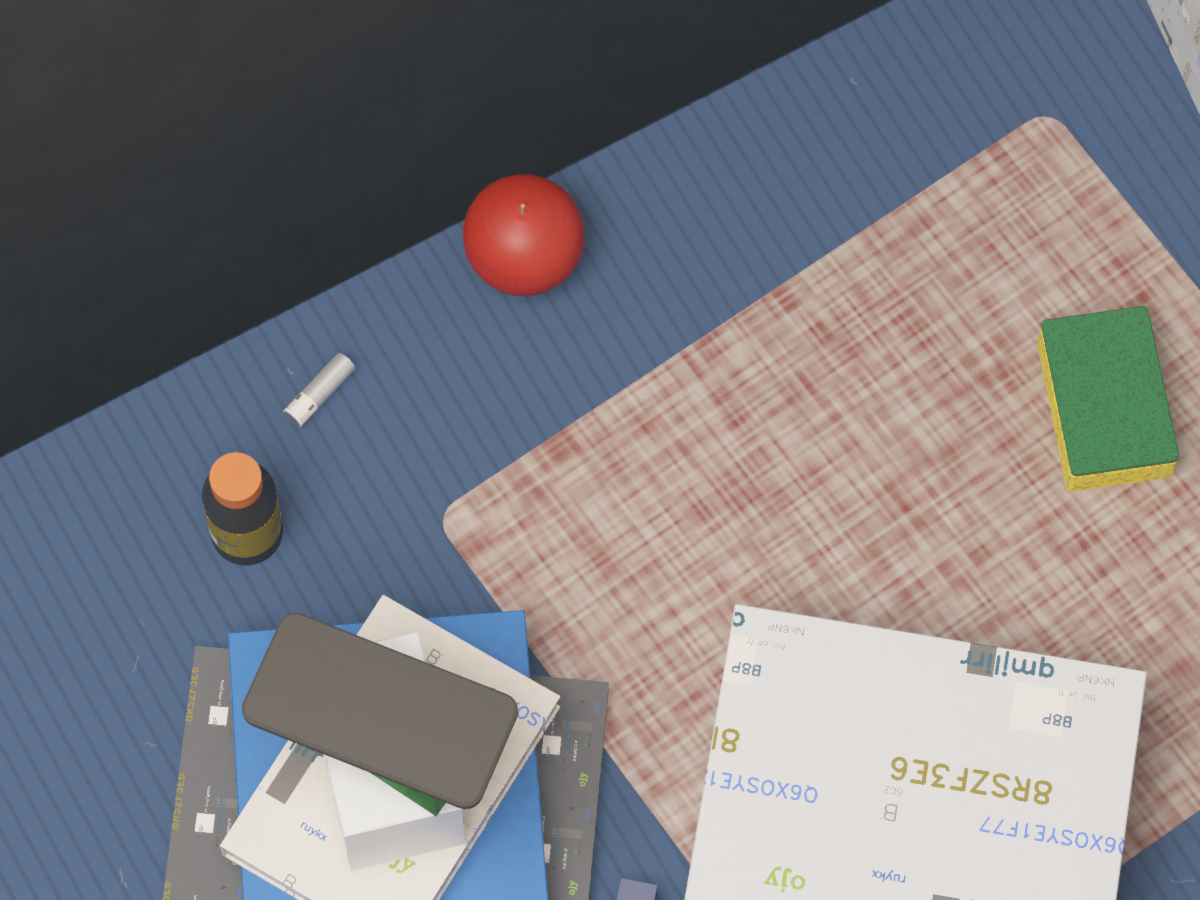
I'd like the distance from the camera to the battery at (319,389). I need it in feet. Tell me briefly.

Roughly 8.7 ft.

how far away is the sponge at (1107,398) from the camera in this shot
I need it in feet. Tell me briefly.

Somewhere near 8.7 ft.

Estimate the distance from the camera to the phone at (380,710). I need it in feet. Tell me briefly.

About 7.9 ft from the camera.

